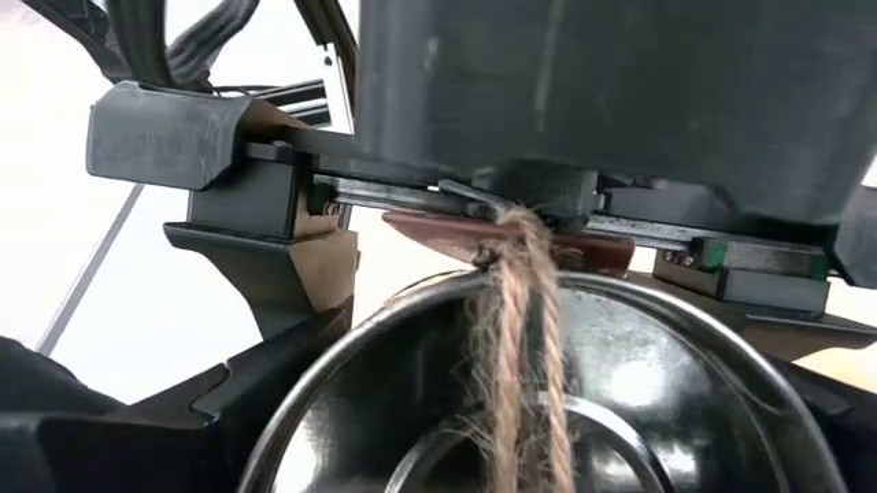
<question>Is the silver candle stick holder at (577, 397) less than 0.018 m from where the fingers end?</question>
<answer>no</answer>
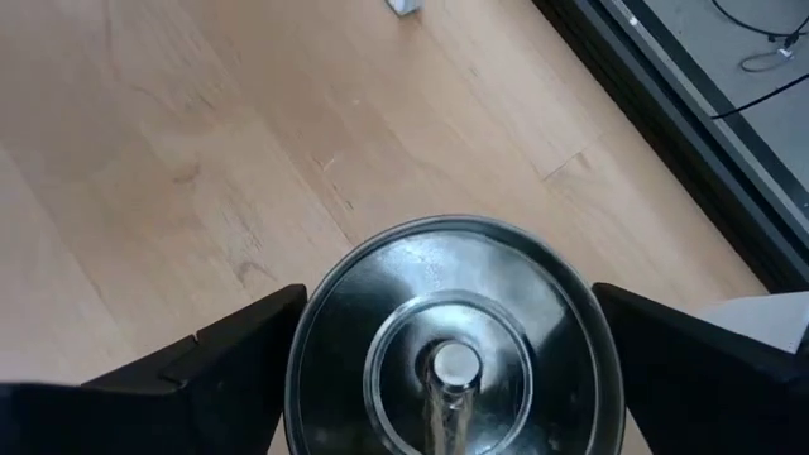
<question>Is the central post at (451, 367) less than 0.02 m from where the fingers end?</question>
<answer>no</answer>
